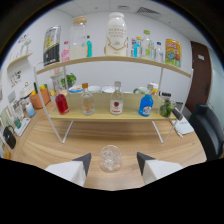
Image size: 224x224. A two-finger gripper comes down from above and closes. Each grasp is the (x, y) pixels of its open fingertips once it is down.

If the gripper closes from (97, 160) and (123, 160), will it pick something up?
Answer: Yes

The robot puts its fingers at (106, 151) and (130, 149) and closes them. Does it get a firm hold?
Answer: No

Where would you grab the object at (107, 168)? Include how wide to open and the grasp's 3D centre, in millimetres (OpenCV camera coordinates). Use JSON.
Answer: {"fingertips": [[96, 159], [124, 159]], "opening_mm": 90, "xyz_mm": [-5, 155, 254]}

